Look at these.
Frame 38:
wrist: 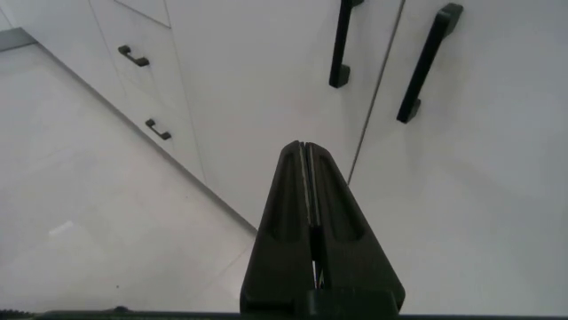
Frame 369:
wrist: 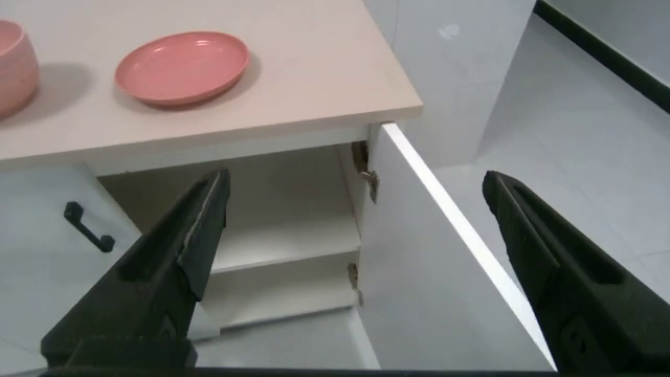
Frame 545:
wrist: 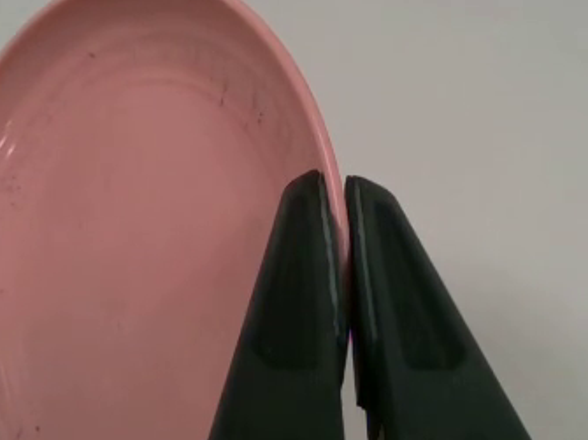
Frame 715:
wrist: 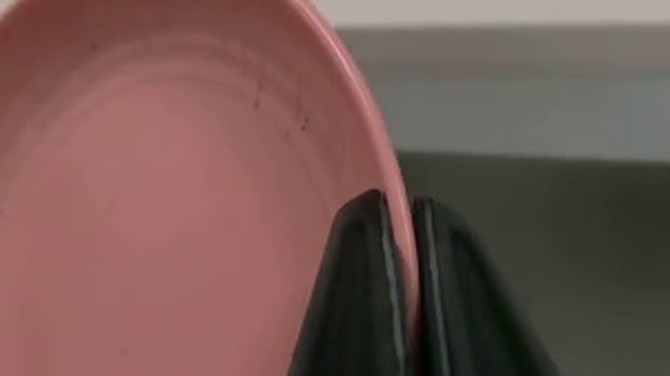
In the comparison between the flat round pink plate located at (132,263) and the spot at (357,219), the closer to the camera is the spot at (357,219).
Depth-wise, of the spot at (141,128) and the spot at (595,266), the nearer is the spot at (141,128).
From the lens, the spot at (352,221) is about 11.7 centimetres away.
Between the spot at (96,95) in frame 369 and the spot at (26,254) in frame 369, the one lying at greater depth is the spot at (26,254) in frame 369.
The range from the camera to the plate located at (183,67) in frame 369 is 48.2 centimetres.
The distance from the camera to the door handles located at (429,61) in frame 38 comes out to 24.2 centimetres.
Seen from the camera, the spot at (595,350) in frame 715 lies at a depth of 64.8 centimetres.
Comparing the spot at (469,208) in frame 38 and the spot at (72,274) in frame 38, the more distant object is the spot at (72,274) in frame 38.
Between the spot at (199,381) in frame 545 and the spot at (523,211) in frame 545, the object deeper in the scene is the spot at (523,211) in frame 545.
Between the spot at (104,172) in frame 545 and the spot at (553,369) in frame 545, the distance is 28.9 centimetres.
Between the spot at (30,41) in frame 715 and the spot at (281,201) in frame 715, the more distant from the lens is the spot at (30,41) in frame 715.
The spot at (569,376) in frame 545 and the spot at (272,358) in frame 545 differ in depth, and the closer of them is the spot at (272,358) in frame 545.
